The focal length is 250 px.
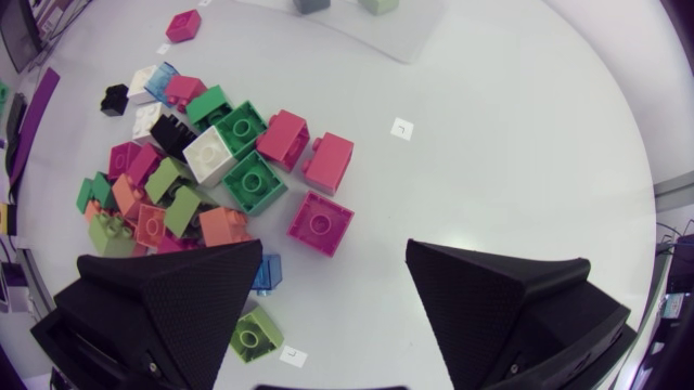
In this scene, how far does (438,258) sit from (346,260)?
9.7 cm

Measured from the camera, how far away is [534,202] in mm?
175

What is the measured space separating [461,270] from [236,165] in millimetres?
142

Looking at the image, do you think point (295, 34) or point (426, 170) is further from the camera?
point (295, 34)

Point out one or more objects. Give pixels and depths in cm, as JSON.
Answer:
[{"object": "magenta brick", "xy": [320, 223], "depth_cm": 15.4}]

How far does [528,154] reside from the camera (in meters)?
0.184

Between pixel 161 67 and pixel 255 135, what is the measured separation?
123 millimetres

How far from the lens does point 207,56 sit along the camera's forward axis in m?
0.200

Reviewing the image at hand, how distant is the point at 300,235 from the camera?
0.152 meters

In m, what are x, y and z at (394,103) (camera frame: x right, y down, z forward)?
(0.046, -0.064, 0.189)

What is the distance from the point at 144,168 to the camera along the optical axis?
5.73 inches

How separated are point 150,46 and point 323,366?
0.392m

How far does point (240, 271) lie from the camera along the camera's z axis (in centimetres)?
8.4

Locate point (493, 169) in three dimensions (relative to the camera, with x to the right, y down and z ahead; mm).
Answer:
(133, -11, 180)

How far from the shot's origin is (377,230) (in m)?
0.170

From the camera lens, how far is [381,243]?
168 millimetres

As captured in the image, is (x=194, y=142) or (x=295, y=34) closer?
(x=194, y=142)

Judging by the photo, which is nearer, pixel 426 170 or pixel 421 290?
pixel 421 290
